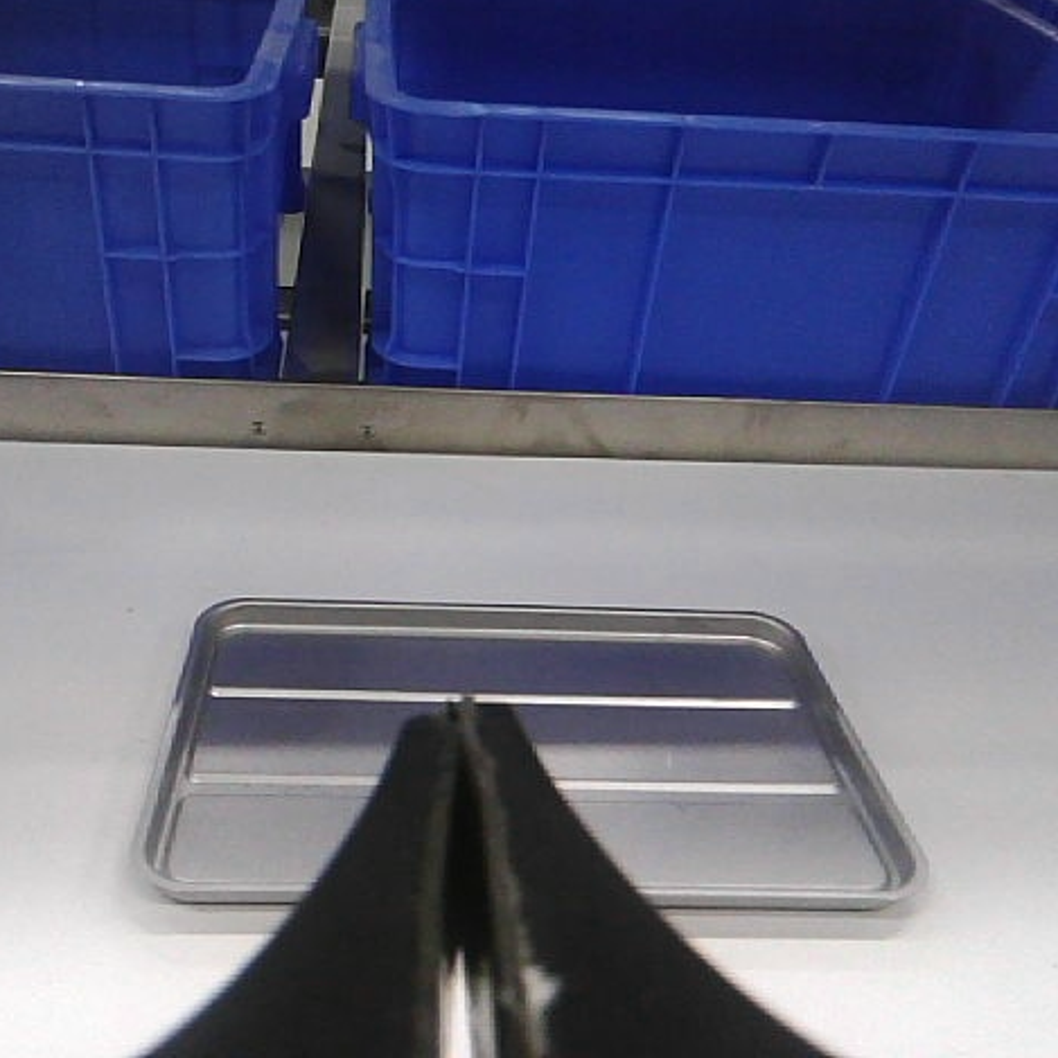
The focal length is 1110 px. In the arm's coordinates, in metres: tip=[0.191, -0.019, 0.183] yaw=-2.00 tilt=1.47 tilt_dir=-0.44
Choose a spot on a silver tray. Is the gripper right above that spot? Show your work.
Silver tray: pixel (689, 732)
Where the gripper would land: below the picture
Gap right in the picture ≈ 0.090 m
Gap up in the picture ≈ 0.230 m
Picture right, in the arm's axes = (cos(yaw), sin(yaw)) = (cos(-2.00), sin(-2.00)) = (-0.416, -0.909)
Picture up, in the arm's axes = (-sin(yaw), cos(yaw)) = (0.909, -0.416)
Move = gap right · picture right + gap up · picture up = 0.090 · (-0.416, -0.909) + 0.230 · (0.909, -0.416) = (0.172, -0.177) m
Goal = tip + move = (0.191, -0.019) + (0.172, -0.177) = (0.363, -0.196) m
Length of the move = √(0.172² + (-0.177)²) = 0.247 m
Lined up (within 0.02 m)? 0.247 ≥ 0.02, so no
